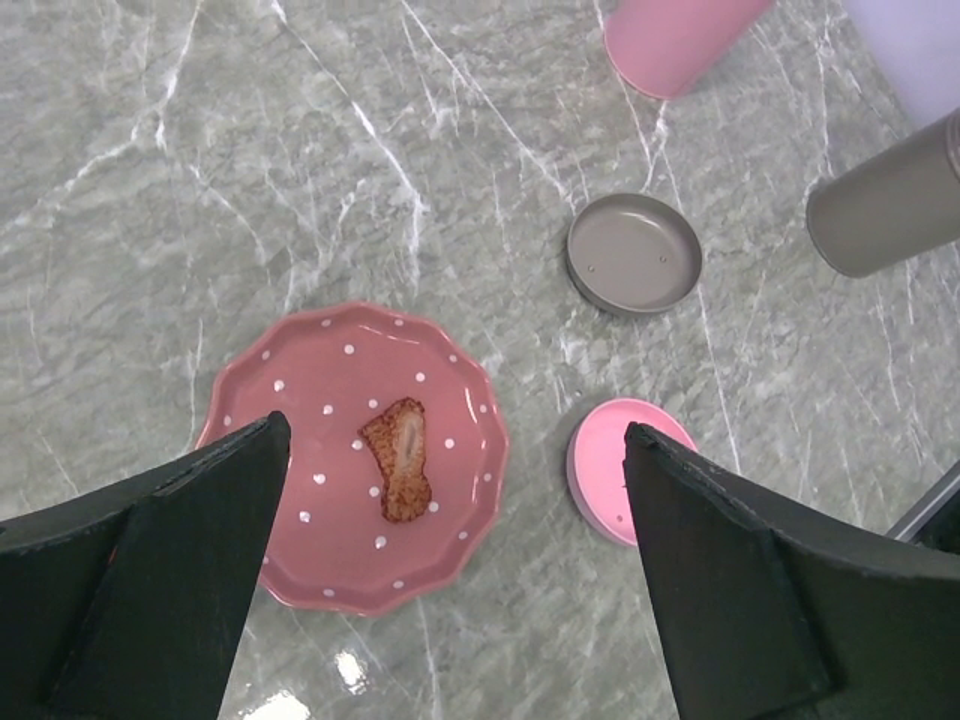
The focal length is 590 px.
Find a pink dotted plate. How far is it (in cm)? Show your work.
Position in the image: (332, 368)
Endpoints: (299, 313), (425, 591)
Apparent size = √((425 - 299)² + (591 - 313)²) = 305 px
Actual size ≈ 19.4 cm
Depth = focal length × actual size / apparent size = 590 × 19.4 / 305 = 37.5 cm
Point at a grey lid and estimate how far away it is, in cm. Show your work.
Position in the image: (635, 255)
Endpoints: (567, 255), (701, 255)
Apparent size = 701 - 567 = 134 px
Actual size ≈ 11.0 cm
Depth = focal length × actual size / apparent size = 590 × 11.0 / 134 = 48.4 cm
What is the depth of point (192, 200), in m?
0.395
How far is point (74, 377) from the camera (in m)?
0.348
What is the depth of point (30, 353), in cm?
34.3
